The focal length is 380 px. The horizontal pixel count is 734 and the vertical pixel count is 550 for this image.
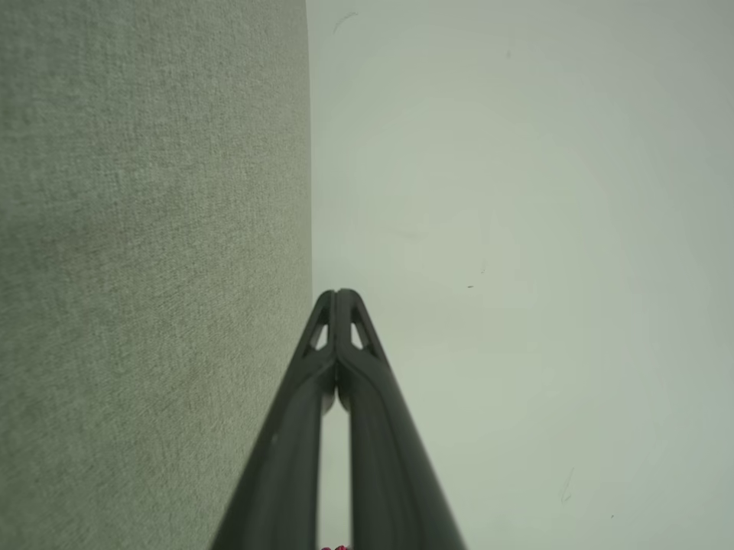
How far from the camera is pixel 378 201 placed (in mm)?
373

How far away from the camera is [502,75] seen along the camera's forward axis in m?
0.335

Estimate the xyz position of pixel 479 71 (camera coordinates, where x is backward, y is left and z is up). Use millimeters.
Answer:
(-335, -99, 181)

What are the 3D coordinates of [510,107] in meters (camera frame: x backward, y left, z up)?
(-0.331, -0.123, 0.146)

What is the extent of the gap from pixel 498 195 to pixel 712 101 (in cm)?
23.2

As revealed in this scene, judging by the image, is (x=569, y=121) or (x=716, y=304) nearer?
(x=569, y=121)

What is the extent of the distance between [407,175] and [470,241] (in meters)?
0.086

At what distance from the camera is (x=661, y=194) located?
1.200 ft

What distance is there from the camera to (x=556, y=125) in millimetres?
330

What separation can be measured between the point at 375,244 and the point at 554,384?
8.81 inches

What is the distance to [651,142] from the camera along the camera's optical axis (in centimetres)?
35.1

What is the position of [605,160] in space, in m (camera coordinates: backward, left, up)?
(-0.337, -0.205, 0.099)

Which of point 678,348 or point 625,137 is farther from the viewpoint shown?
point 678,348

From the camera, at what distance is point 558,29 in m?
0.353

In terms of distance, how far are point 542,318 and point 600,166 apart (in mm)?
147

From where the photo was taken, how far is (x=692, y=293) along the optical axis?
40.4cm

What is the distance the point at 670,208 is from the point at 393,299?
27.7cm

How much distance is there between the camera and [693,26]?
358mm

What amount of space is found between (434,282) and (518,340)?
103 mm

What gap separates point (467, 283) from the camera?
39.1cm
